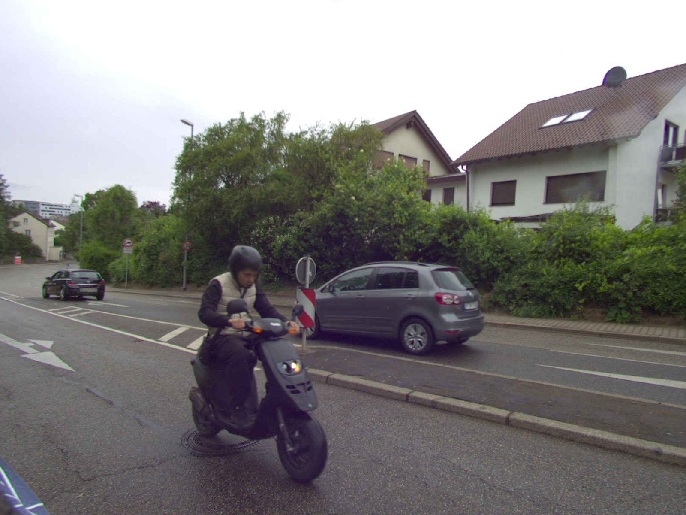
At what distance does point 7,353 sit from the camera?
7.31 metres

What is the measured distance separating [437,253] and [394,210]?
233 centimetres

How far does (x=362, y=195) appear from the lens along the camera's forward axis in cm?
1820

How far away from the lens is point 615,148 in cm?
1893

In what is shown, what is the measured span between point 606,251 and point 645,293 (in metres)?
1.82

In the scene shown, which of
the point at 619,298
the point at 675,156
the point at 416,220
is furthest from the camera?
the point at 675,156

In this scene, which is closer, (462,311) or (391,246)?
(462,311)

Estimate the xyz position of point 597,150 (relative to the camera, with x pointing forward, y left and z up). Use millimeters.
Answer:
(20022, -11859, 4817)

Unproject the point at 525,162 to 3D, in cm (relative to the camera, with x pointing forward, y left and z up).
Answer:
(2309, -983, 499)

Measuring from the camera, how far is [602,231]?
40.8 feet

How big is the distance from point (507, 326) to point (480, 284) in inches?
29.2

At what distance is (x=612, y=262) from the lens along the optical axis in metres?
12.2

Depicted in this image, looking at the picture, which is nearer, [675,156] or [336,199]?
[336,199]

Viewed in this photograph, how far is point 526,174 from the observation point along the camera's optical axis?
23064 mm

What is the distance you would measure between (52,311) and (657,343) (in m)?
17.6

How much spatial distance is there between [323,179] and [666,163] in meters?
16.9

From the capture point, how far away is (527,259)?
567 inches

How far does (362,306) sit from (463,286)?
79.9 inches

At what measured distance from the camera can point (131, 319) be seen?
40.8 ft

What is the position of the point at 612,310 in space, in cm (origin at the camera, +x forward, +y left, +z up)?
(1187, -743, -140)

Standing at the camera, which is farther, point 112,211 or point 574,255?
point 112,211

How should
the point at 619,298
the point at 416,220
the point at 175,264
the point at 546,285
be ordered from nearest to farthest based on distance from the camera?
the point at 619,298, the point at 546,285, the point at 416,220, the point at 175,264

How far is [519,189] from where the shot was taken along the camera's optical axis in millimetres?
23363
